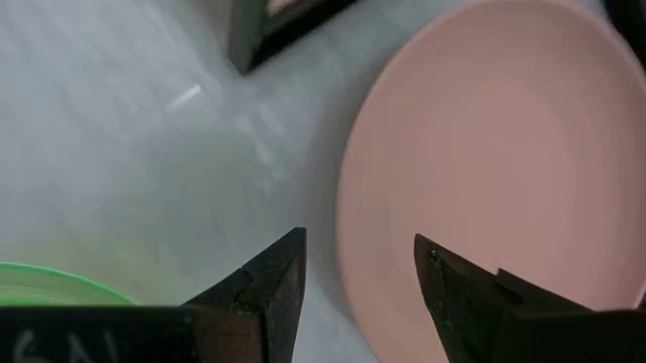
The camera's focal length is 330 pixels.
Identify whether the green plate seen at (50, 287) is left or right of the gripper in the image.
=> left
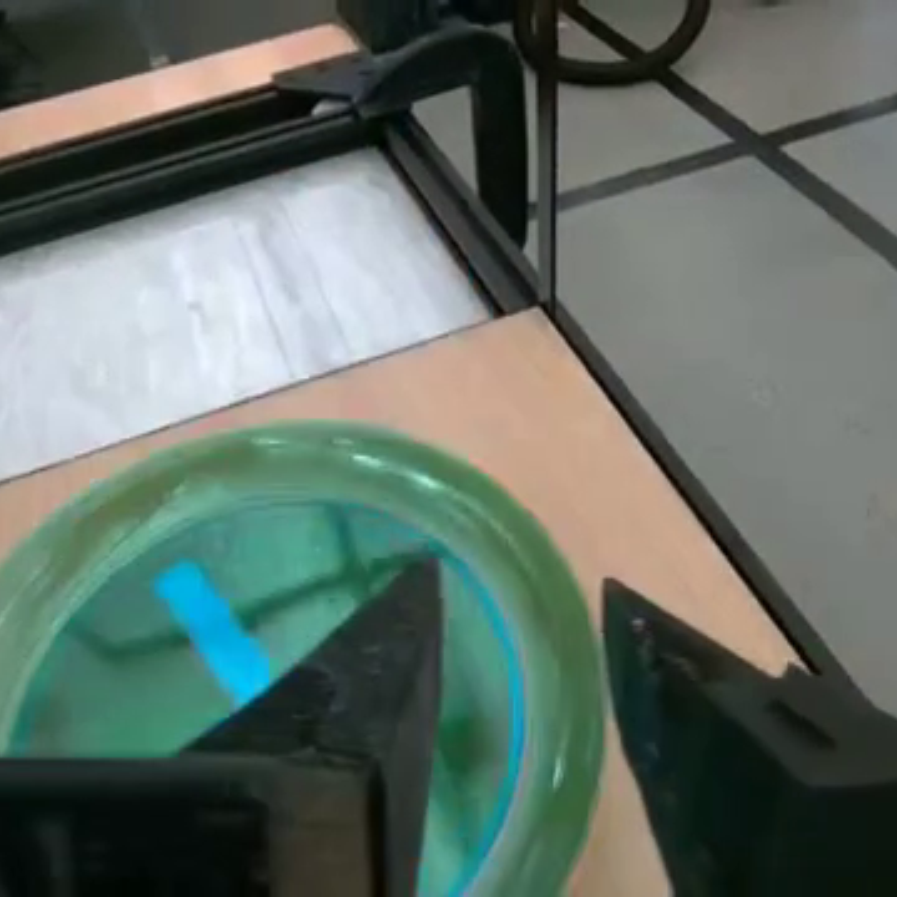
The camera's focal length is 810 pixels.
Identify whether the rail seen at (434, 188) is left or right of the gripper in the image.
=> left
